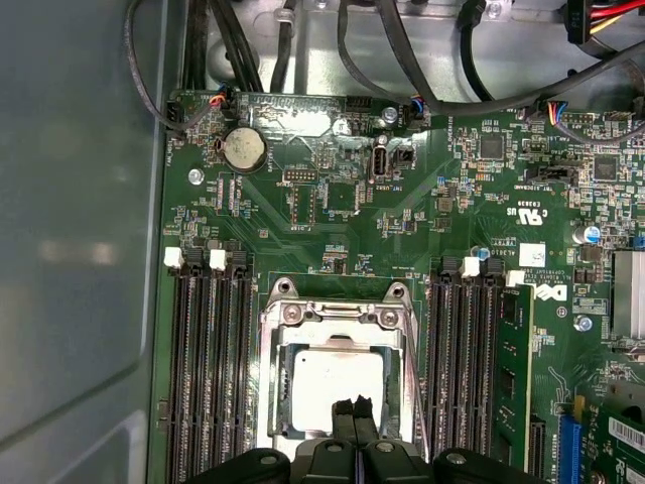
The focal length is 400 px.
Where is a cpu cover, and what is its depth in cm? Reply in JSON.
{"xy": [338, 321], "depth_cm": 19.0}
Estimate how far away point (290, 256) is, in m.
0.197
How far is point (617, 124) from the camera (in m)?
0.200
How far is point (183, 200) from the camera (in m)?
0.198
